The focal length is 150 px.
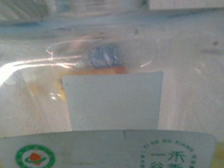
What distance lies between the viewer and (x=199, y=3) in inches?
13.89

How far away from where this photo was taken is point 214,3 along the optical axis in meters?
0.35

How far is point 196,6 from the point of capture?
0.35 m

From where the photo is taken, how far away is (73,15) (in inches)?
9.20

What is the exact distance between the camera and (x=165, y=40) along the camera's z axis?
235 millimetres
